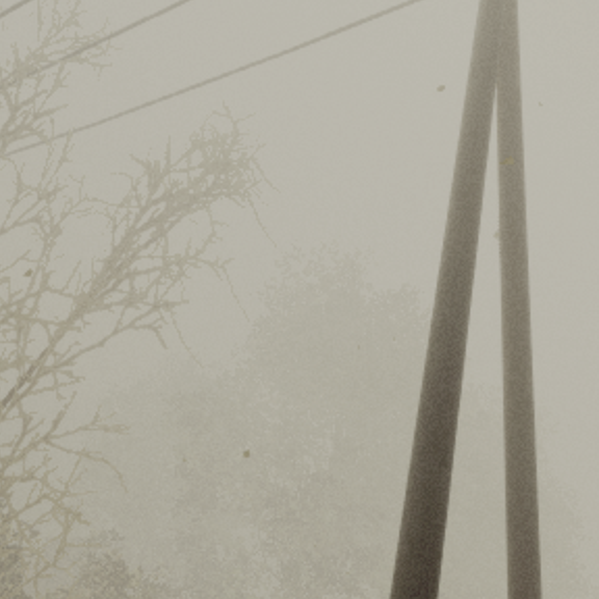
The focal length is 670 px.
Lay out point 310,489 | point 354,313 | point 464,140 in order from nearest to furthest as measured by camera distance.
1. point 464,140
2. point 310,489
3. point 354,313

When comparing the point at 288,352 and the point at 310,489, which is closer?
the point at 310,489

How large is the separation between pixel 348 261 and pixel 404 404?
7.06 meters

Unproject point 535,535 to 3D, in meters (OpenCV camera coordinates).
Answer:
(1.82, 1.80, 5.73)

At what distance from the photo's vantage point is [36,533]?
18461 millimetres

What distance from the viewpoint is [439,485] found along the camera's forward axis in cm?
428

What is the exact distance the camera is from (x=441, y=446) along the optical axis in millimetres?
4365

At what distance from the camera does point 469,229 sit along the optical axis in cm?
497

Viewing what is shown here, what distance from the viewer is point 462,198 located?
16.7 feet

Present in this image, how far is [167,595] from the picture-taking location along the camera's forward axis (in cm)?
2528

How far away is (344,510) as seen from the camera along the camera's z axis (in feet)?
91.2

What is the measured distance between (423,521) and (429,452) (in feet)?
1.30

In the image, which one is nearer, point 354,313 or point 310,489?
point 310,489

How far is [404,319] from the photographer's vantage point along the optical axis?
1173 inches

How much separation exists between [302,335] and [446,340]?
1063 inches

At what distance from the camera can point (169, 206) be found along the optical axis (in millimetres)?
12588

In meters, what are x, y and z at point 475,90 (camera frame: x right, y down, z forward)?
(1.45, -1.76, 5.51)

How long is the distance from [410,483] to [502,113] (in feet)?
11.9

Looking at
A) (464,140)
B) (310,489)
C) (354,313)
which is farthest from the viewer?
(354,313)

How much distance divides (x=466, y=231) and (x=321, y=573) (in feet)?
72.0
